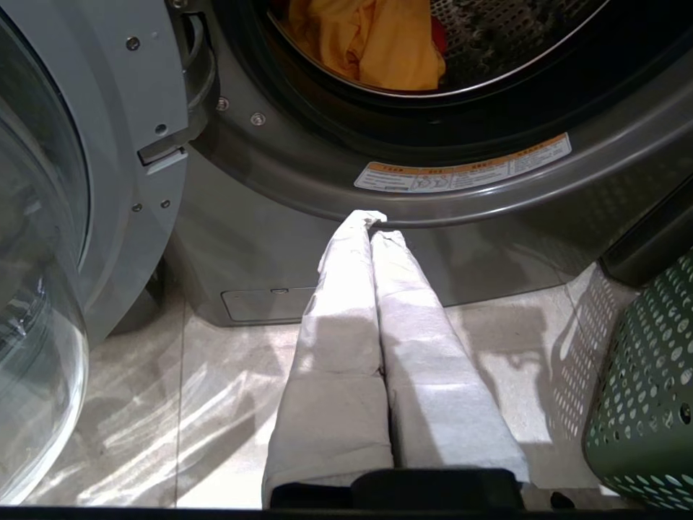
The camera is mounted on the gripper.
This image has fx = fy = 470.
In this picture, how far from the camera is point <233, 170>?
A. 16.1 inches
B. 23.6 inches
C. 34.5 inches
A.
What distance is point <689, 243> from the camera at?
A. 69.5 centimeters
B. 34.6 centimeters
A.
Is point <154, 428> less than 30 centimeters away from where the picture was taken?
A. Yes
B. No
B.
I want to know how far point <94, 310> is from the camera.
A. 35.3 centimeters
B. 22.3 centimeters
A.
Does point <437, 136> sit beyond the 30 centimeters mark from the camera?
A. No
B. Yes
B.
